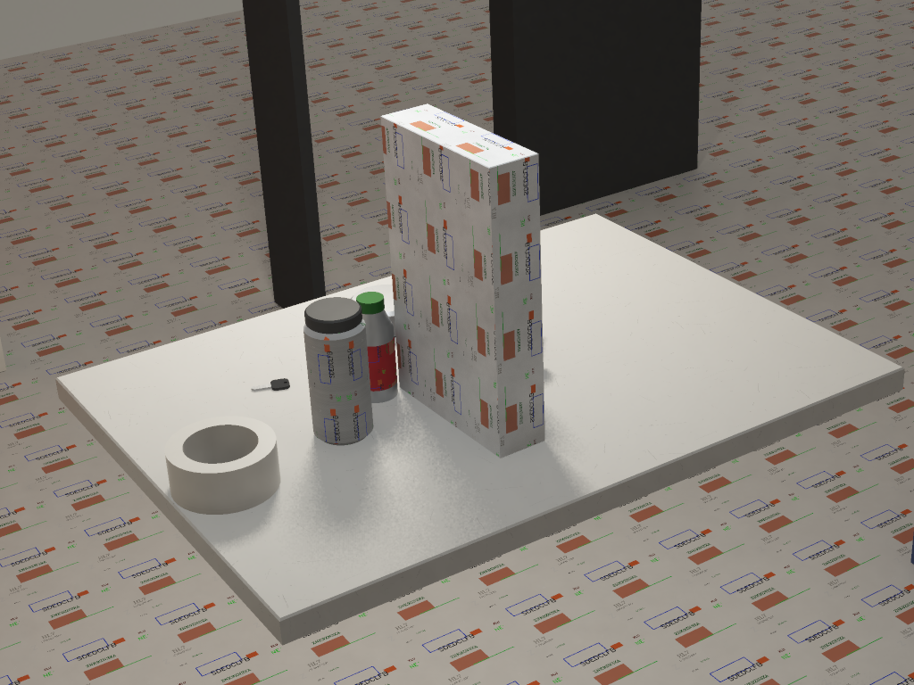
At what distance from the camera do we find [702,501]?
312.9 centimetres

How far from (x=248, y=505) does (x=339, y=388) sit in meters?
0.156

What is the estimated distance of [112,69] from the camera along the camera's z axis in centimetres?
580.7

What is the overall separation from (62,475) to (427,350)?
5.908 ft

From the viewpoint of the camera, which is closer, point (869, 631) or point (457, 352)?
point (457, 352)

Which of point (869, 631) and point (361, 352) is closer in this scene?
point (361, 352)

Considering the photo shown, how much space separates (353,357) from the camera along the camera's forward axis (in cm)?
164.9

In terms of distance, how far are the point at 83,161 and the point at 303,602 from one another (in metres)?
3.741

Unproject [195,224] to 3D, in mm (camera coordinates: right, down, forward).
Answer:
(-727, -328, 4484)

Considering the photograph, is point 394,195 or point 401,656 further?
point 401,656

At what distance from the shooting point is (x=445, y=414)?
172.9 cm

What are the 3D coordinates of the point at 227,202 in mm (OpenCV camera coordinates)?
(-658, -402, 4621)

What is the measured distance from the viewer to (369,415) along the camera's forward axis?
1.695 metres

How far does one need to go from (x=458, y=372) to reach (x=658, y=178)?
303.1cm

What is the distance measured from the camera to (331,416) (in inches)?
65.93

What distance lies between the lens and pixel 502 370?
1615 mm

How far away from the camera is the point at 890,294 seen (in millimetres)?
3897
